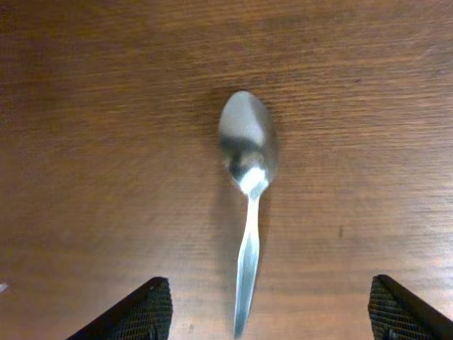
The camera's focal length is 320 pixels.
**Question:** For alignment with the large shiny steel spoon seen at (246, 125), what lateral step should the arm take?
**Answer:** left by 10 mm

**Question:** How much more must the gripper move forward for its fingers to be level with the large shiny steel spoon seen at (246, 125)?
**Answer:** roughly 63 mm

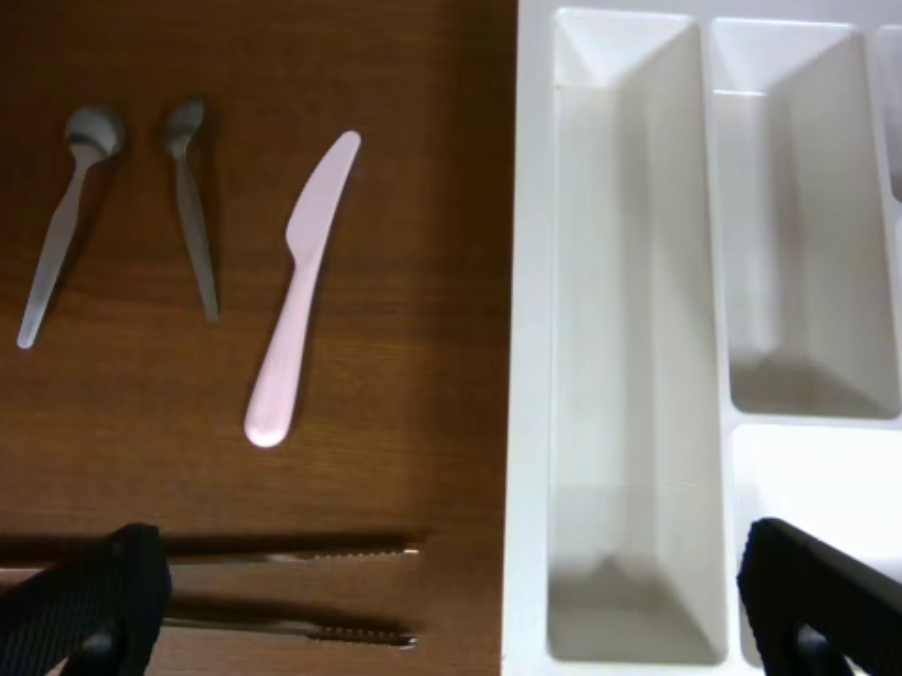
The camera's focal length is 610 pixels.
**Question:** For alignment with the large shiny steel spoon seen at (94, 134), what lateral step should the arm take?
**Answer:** left by 193 mm

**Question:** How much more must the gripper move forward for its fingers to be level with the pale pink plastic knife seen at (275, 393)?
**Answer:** roughly 187 mm

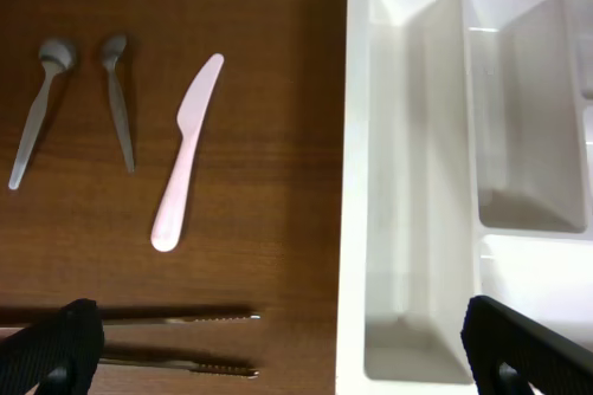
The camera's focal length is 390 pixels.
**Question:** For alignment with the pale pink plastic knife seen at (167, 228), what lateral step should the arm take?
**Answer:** left by 91 mm

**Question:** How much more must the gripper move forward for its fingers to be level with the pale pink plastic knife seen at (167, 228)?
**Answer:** roughly 182 mm

